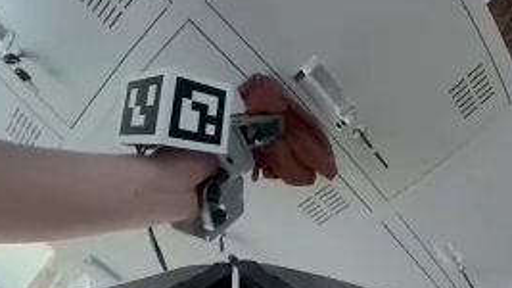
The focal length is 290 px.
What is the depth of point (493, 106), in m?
0.328
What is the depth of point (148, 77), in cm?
23.6
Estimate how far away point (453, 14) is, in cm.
29.4
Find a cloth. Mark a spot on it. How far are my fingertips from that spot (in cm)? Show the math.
Where the fingertips would meet: at (208, 263), depth ≈ 10.7 cm
Cloth: at (303, 156), depth ≈ 34.7 cm
Forward = object depth - fingertip depth = 34.7 - 10.7 = 24.0 cm
Right of the fingertips ≈ 10.2 cm
Down from the fingertips ≈ -1.6 cm
Straight-line distance = sqrt(forward^2 + right^2 + down^2) = sqrt(24.0^2 + 10.2^2 + (-1.6)^2) = 26.1 cm
